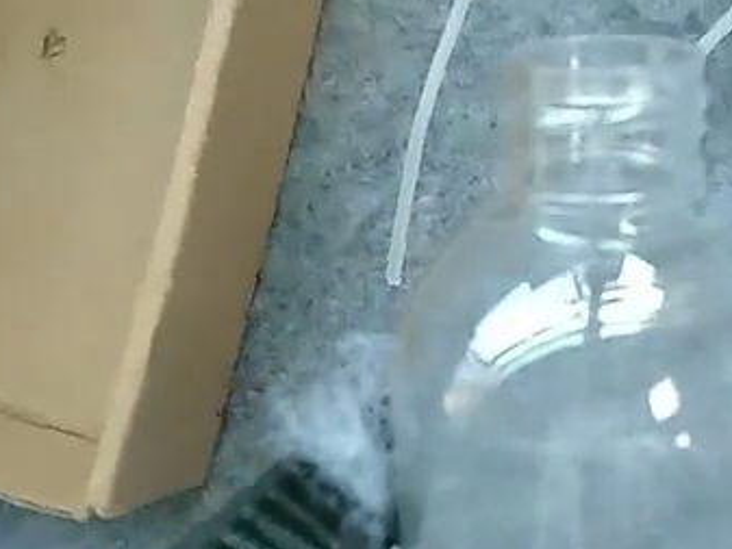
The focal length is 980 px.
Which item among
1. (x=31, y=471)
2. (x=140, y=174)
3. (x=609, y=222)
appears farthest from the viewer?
(x=140, y=174)

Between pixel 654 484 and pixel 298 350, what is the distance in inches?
5.16

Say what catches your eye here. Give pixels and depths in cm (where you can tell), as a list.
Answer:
- cardboard box [192,192]: 18.3 cm
- uncapped clear bottle [594,365]

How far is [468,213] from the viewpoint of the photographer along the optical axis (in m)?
0.208

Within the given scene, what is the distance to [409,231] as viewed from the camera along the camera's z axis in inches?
8.35

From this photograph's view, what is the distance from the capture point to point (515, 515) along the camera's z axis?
101mm

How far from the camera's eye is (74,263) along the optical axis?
23.9 cm

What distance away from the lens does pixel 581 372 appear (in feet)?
0.318

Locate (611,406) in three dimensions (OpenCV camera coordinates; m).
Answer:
(0.025, 0.013, 0.096)

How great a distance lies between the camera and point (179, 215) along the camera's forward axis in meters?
0.184

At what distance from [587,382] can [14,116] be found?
190 mm

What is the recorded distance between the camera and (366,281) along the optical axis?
21.5 centimetres

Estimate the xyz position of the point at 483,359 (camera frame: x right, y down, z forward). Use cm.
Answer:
(1.2, 0.9, 10.1)

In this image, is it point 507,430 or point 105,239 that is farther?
point 105,239

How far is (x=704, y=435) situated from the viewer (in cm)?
9.6

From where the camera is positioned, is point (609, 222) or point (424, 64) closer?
point (609, 222)

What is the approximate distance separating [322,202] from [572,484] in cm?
13.1

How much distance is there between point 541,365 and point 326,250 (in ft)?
0.406
